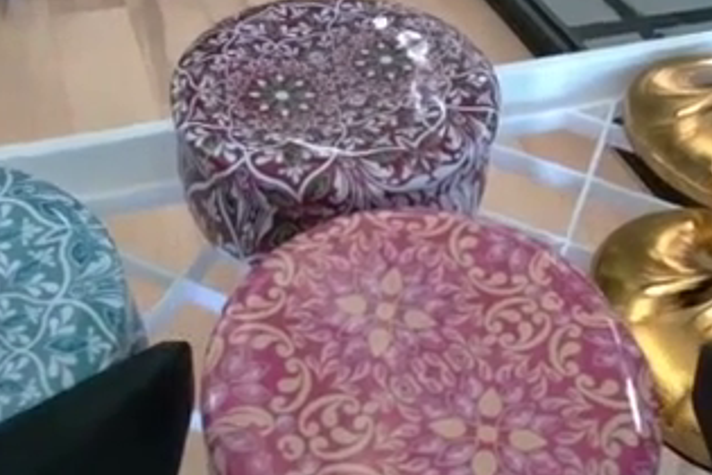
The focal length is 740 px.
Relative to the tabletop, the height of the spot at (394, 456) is 19.0 cm.
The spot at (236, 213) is 17.9 cm above the tabletop.
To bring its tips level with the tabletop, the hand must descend 17.7 cm.
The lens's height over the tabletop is 27.1 cm.
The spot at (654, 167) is 15.0 cm above the tabletop.
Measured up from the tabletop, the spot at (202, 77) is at 18.7 cm.
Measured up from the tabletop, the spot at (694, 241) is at 15.9 cm.
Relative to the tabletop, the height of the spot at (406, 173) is 19.0 cm.
